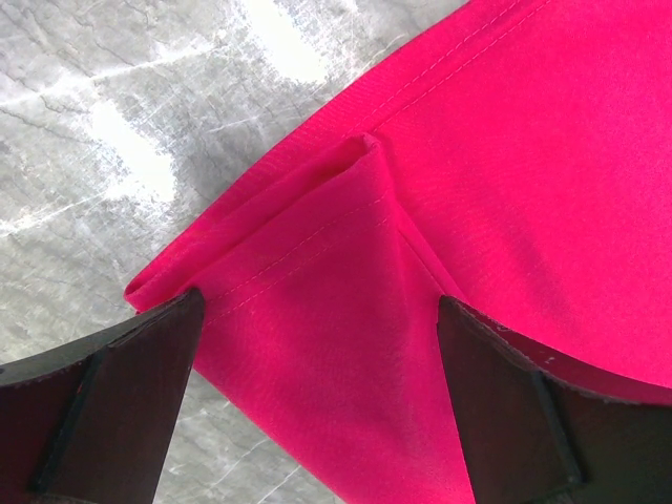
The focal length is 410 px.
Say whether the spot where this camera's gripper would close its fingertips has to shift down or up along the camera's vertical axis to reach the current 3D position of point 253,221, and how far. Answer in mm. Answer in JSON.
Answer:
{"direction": "up", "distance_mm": 30}

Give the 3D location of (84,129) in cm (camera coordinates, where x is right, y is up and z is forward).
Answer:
(-8.2, 4.1, 13.3)

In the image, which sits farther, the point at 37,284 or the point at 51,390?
the point at 37,284

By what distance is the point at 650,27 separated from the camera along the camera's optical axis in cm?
13.9

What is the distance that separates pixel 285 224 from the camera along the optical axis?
14.7cm

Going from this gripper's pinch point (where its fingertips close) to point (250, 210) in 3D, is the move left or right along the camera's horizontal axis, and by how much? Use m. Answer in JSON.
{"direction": "left", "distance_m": 0.024}

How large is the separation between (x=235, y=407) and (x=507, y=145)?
149 millimetres

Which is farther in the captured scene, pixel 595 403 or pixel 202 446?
pixel 202 446

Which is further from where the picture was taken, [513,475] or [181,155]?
[181,155]

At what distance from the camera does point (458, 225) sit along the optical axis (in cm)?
15.5

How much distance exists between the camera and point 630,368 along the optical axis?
183 millimetres

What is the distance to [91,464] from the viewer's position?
0.275 ft

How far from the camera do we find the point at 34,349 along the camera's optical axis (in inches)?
6.08

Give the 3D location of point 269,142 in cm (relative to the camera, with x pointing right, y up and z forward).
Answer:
(-2.2, 3.8, 14.0)

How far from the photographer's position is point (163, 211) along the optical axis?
0.143 meters

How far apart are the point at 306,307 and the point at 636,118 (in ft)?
0.462

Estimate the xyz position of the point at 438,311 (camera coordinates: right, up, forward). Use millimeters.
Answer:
(38, -21, 151)

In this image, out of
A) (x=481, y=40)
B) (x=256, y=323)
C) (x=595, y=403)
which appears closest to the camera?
(x=595, y=403)

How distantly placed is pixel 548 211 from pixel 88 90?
6.57 inches

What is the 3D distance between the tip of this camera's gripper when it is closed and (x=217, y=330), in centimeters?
4.0

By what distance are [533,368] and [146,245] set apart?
0.128 metres

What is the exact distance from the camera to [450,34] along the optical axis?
13.3 centimetres

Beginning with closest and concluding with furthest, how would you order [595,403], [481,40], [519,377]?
[595,403] < [519,377] < [481,40]

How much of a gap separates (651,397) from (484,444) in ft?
0.164

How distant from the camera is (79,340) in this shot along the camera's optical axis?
9.7 cm

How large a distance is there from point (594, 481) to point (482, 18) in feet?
0.434

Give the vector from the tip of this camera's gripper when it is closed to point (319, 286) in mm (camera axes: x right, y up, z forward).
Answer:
(0, 6, 6)
